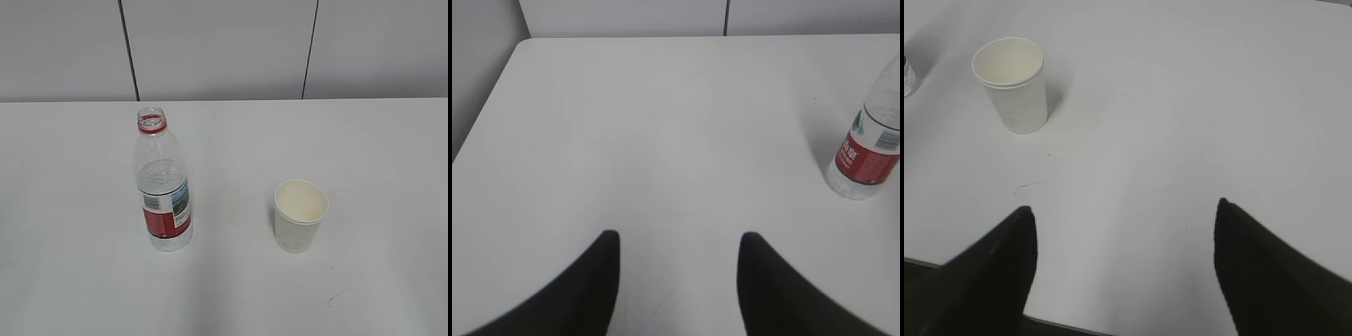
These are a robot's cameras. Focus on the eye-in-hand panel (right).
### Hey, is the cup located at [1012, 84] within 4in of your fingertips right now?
no

